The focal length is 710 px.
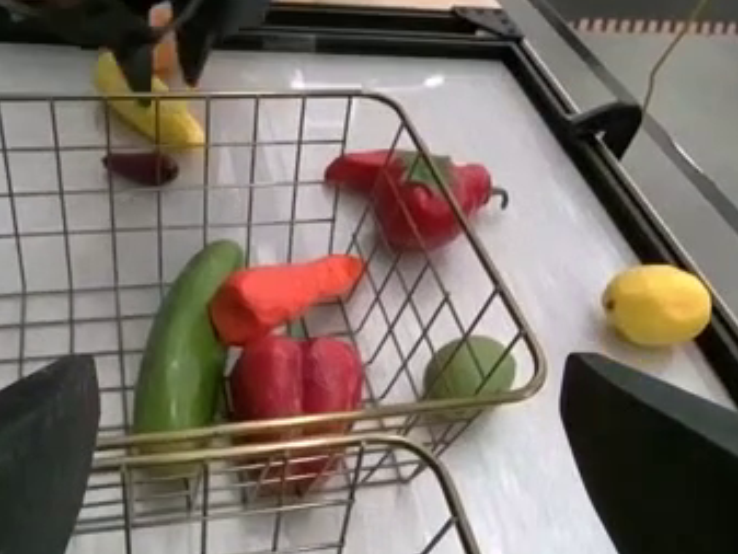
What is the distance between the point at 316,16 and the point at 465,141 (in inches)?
8.67

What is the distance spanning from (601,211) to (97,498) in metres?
0.443

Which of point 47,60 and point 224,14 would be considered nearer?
point 224,14

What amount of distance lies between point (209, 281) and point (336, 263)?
86 mm

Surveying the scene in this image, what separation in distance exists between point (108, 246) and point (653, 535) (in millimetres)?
425

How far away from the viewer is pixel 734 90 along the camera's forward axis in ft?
9.489

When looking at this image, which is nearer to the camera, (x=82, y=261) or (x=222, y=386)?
(x=222, y=386)

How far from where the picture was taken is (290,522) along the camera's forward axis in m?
0.354

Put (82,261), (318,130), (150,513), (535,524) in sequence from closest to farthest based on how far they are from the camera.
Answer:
(150,513) → (535,524) → (82,261) → (318,130)

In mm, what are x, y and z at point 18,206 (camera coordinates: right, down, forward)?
(-242, -48, 462)

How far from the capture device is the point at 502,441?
42.2 centimetres

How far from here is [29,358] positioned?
0.385 meters

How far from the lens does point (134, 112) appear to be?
0.527 m

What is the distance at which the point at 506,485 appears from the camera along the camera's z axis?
0.401 meters

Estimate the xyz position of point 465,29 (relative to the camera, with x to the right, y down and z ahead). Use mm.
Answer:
(97, -259, 763)

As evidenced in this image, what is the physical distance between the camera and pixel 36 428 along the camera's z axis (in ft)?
0.259

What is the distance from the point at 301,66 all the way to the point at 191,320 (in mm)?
378

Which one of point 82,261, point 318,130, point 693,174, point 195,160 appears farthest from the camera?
point 693,174

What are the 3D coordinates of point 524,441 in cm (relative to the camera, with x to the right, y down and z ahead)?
(8.6, 9.4, 42.6)

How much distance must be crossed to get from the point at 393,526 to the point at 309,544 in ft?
0.147

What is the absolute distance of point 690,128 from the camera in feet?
8.604

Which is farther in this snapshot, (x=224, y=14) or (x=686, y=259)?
(x=686, y=259)

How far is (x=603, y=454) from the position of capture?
0.101m
